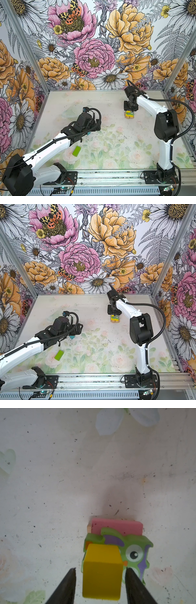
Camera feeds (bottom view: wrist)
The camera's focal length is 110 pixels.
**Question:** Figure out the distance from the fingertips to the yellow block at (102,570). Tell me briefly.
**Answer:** The yellow block at (102,570) lies roughly 1.6 centimetres from the fingertips.

